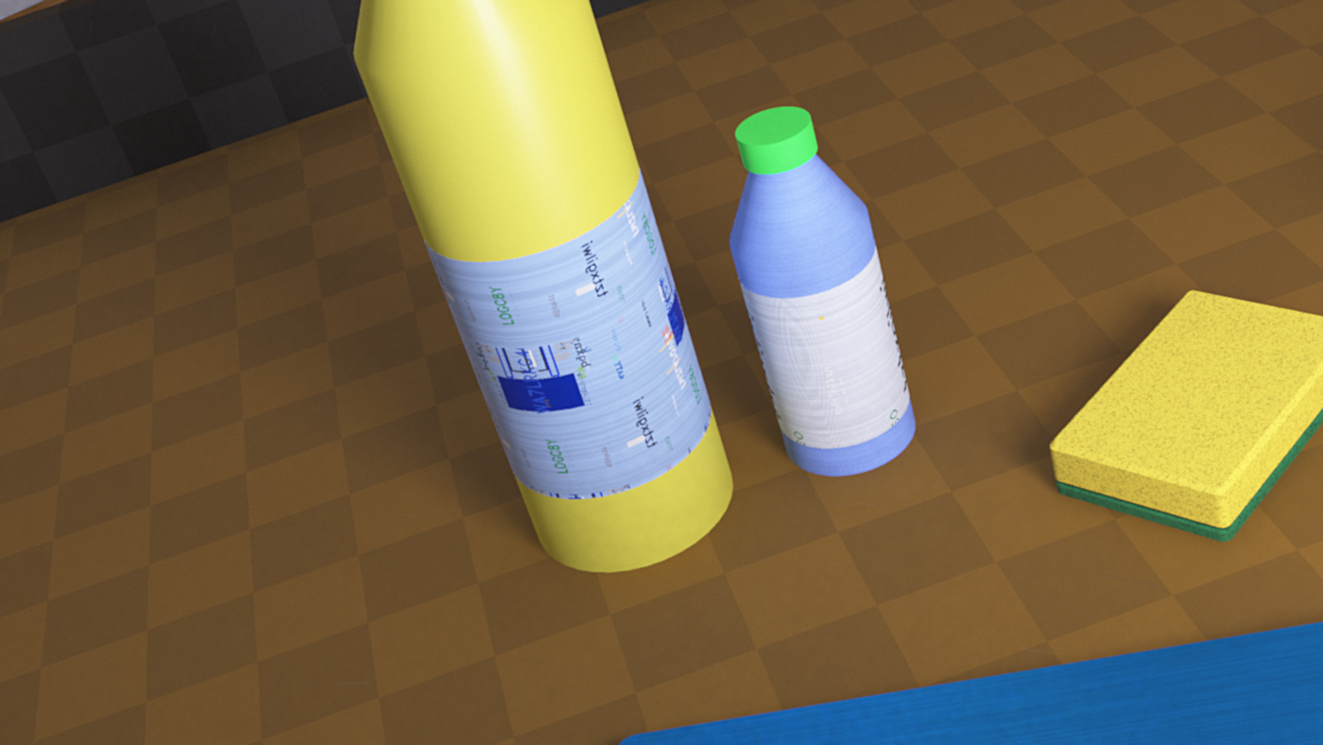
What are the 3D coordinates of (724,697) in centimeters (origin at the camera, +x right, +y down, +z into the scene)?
(2.3, 12.1, 68.4)

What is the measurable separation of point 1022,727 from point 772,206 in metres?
0.222

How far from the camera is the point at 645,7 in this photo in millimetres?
1245

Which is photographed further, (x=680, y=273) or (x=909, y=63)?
(x=909, y=63)

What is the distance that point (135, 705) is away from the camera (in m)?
0.770

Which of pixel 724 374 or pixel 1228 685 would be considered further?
pixel 724 374

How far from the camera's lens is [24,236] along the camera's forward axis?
47.23 inches

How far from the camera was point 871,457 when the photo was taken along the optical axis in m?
0.769

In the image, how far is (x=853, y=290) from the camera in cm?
72.8

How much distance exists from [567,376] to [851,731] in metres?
0.174

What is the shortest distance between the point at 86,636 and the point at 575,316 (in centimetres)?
29.4

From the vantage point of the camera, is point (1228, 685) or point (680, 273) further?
point (680, 273)

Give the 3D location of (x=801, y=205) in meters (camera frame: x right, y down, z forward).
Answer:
(0.055, -0.065, 0.712)

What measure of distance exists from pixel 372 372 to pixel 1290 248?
1.481 ft

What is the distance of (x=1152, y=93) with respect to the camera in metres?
0.971

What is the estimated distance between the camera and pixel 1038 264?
86.7cm

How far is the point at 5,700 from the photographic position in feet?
2.615
